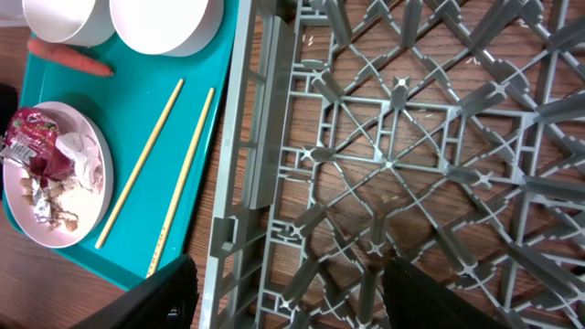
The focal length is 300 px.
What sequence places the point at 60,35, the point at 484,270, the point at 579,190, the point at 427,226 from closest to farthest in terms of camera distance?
1. the point at 579,190
2. the point at 484,270
3. the point at 427,226
4. the point at 60,35

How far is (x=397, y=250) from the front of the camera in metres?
0.26

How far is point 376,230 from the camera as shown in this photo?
0.694 feet

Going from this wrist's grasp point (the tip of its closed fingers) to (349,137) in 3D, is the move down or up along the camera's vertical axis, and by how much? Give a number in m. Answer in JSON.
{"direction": "up", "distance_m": 0.058}

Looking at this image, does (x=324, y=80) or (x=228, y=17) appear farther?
(x=228, y=17)

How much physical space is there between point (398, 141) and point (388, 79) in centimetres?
5.5

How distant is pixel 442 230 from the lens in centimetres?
22.7

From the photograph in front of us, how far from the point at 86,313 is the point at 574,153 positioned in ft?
1.80

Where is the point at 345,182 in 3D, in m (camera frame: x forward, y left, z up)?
(0.269, -0.051, -0.017)

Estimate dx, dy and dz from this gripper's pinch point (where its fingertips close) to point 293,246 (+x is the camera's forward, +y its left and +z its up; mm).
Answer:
(188, -4, -44)

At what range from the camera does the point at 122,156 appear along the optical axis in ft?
1.19

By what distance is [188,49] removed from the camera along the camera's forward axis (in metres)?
0.30

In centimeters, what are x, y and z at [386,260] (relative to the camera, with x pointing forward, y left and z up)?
(26.4, -8.6, -8.7)

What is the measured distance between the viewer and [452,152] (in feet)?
0.80

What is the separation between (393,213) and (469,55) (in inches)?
5.75

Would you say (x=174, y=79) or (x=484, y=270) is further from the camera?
(x=174, y=79)

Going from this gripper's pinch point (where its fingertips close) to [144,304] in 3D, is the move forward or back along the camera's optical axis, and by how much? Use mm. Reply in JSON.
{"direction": "back", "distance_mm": 31}

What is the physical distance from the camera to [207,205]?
33.1 cm

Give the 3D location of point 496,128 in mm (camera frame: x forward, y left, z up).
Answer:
(236, -166, 28)

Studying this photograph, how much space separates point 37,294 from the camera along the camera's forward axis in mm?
420

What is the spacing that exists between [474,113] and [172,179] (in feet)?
1.00

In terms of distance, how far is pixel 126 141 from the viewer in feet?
1.18

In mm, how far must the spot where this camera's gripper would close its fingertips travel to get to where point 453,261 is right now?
139

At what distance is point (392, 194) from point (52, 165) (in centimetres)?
38.3

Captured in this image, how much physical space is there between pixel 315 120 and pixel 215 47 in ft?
0.46

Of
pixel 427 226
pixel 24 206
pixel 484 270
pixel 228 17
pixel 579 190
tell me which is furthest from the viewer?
pixel 24 206

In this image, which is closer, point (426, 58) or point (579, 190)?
point (579, 190)
